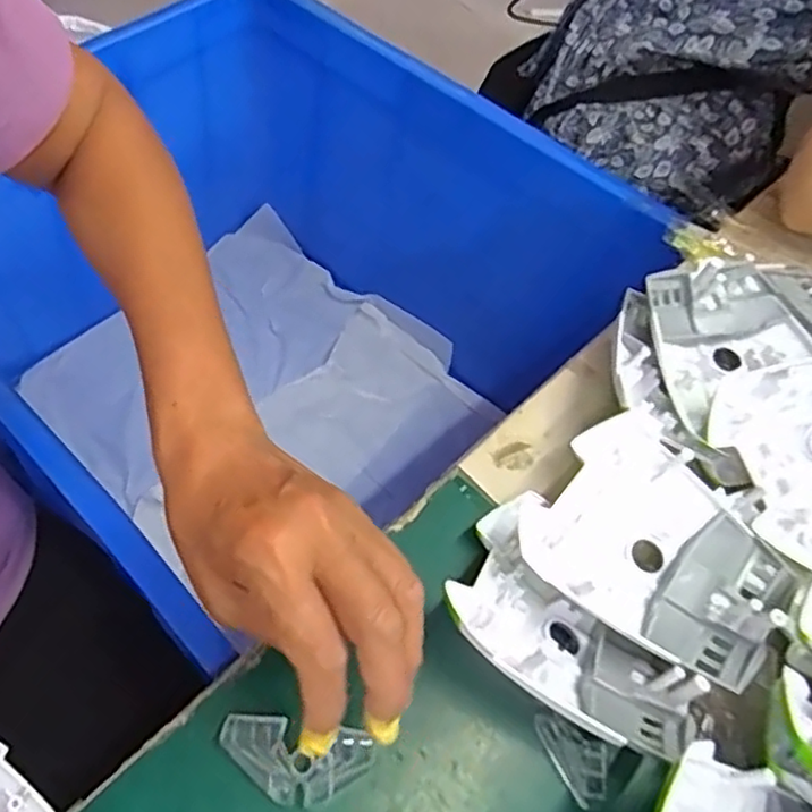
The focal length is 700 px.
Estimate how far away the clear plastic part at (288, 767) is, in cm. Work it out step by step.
Edge pixels: (218, 738), (372, 764)
Physical size ≈ 6.5 cm
Size in the image = √((372 - 218)² + (764 - 738)²) = 156 px
Distance = focal length · physical size / size in the image = 700 · 6.5 / 156 = 29.2 cm
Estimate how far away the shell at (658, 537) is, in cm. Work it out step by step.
Edge pixels: (527, 509), (754, 675)
Physical size ≈ 13.2 cm
Size in the image = √((754 - 527)² + (675 - 509)²) = 281 px
Distance = focal length · physical size / size in the image = 700 · 13.2 / 281 = 32.9 cm
